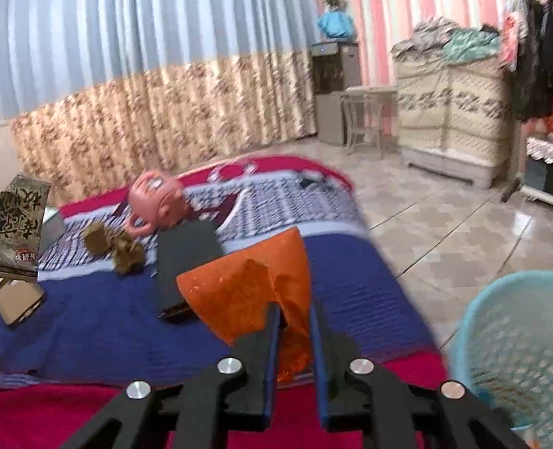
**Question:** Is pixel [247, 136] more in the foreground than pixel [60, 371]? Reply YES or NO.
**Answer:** NO

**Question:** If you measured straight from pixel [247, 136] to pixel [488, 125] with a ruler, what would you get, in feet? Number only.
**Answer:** 6.9

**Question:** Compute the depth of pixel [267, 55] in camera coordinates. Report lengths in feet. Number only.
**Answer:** 8.3

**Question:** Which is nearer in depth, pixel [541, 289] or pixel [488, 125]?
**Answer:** pixel [541, 289]

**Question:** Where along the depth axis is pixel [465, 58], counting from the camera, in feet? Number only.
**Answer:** 4.2

